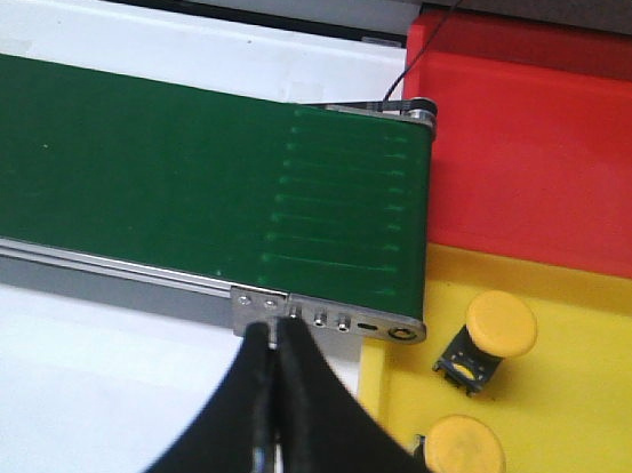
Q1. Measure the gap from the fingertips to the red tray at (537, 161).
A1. 425 mm

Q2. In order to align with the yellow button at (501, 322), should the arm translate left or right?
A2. right

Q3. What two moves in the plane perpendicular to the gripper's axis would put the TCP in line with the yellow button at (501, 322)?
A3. 121 mm right, then 94 mm down

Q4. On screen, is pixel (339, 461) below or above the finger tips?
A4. below

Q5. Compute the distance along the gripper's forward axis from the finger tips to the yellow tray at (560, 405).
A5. 197 mm

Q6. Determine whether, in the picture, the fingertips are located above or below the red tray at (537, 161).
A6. below

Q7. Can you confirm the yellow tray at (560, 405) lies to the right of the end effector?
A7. yep

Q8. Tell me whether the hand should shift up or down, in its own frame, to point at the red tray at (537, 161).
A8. down

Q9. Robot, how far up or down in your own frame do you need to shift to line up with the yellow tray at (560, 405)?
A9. 170 mm down

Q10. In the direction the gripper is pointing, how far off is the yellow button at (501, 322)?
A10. 170 mm

